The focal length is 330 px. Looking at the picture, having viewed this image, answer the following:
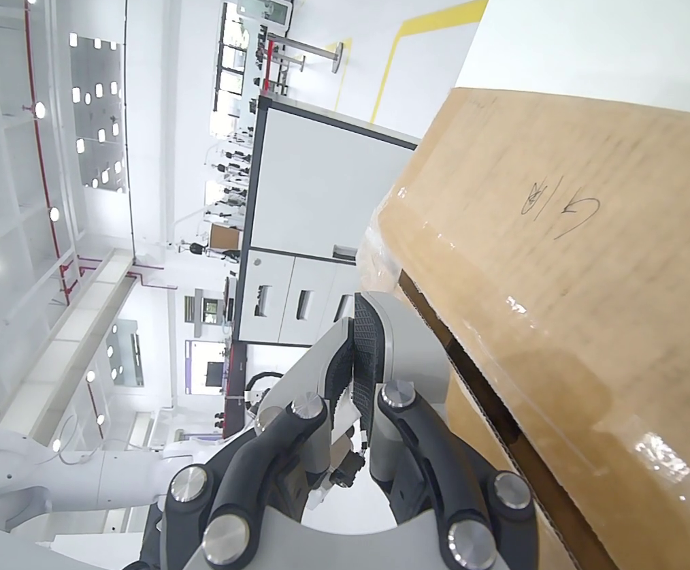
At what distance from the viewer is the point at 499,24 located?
0.465m

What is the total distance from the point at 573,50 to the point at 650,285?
1.244 ft

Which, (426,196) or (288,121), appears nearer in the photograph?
(426,196)

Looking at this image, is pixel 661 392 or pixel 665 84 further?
pixel 665 84

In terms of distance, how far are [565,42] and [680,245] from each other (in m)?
0.388

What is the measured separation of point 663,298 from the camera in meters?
0.104

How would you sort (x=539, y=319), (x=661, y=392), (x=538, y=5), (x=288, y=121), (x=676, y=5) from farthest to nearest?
(x=288, y=121), (x=538, y=5), (x=676, y=5), (x=539, y=319), (x=661, y=392)

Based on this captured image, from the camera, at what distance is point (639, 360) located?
0.106 metres

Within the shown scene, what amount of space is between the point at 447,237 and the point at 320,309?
2.722ft

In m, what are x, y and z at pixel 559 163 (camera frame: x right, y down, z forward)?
(0.100, -0.056, 0.150)

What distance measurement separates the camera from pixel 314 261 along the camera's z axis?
93.1cm

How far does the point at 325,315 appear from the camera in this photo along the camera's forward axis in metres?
1.031

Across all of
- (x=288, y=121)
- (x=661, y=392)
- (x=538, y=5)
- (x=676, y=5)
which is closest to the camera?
(x=661, y=392)

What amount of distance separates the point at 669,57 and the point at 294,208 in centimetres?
71.5

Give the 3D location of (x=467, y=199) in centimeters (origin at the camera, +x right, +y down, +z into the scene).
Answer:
(7.5, -5.1, 20.2)

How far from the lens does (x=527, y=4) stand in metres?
0.417

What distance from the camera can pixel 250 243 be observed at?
33.47 inches

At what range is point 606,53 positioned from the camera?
0.305 metres

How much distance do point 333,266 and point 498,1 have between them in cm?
67.3

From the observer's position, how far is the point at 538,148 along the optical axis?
0.163m

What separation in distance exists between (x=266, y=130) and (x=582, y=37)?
59.4 cm

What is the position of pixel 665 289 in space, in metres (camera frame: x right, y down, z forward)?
(0.108, 0.002, 0.104)

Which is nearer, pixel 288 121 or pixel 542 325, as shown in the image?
pixel 542 325
